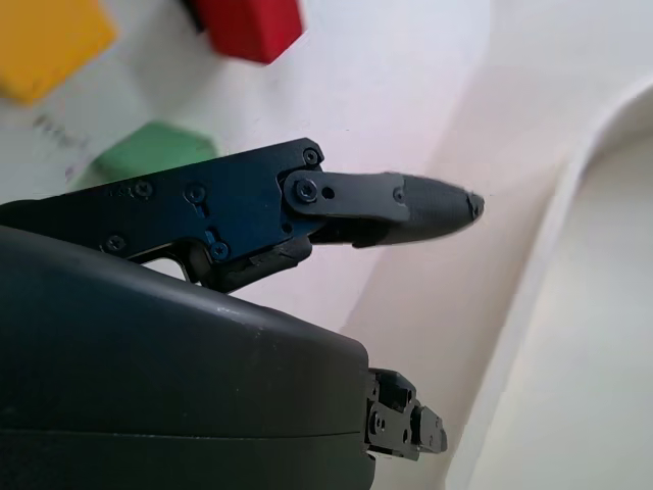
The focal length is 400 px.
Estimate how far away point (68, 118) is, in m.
0.206
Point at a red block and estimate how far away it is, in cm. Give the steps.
Location: (248, 30)
Endpoints: (208, 32), (301, 32)
Span in the image = 301 − 208 = 93 px
True span ≈ 5.8 cm
Distance from the camera = focal length × true span ÷ span in the image = 400 × 5.8 ÷ 93 = 24.9 cm
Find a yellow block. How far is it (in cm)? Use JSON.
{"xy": [51, 38], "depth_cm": 14.8}
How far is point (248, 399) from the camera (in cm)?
6.5
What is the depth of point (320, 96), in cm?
39.7
